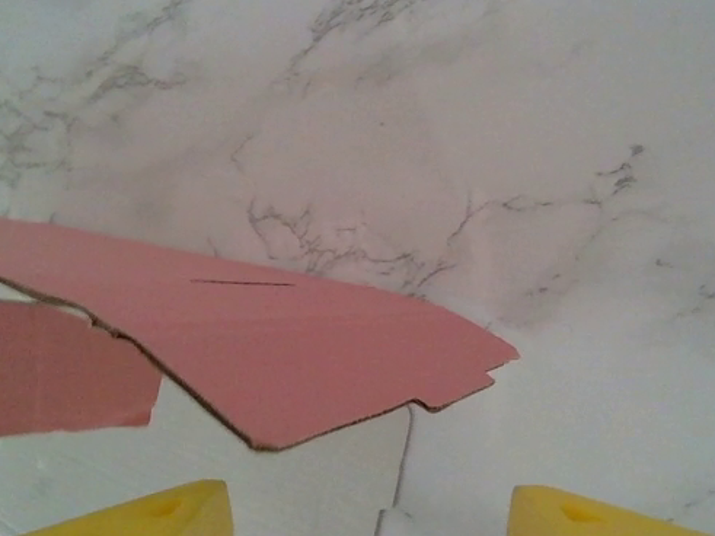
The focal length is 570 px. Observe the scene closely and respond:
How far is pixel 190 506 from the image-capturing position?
7.9cm

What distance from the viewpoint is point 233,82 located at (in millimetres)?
256

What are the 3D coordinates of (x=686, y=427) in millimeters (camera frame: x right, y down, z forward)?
(93, 45, 157)

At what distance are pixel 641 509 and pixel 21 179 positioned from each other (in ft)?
1.084

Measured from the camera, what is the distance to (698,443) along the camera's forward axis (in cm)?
15.5

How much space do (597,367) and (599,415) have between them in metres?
0.014

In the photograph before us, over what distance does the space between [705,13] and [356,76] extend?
119 mm

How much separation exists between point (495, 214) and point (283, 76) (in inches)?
4.40

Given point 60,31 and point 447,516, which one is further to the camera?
point 60,31

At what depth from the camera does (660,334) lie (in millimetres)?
164

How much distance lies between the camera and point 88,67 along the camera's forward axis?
0.305 meters

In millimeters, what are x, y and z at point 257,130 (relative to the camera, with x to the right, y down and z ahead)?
(-42, -58, 246)

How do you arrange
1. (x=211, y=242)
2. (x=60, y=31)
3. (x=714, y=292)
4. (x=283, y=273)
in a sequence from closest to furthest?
(x=714, y=292) < (x=283, y=273) < (x=211, y=242) < (x=60, y=31)

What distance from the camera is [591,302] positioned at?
0.571 feet

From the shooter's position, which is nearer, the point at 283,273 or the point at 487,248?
the point at 487,248

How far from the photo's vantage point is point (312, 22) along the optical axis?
9.49 inches

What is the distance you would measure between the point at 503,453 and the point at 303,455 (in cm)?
7.4

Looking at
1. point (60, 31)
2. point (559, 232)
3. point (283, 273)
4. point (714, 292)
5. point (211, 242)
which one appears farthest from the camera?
point (60, 31)

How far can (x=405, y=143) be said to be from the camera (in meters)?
0.212

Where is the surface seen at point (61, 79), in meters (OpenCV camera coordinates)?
(-0.159, -0.101, 0.313)

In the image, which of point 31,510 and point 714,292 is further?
point 31,510

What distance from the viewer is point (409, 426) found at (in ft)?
0.637

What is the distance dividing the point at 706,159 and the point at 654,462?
0.293 feet
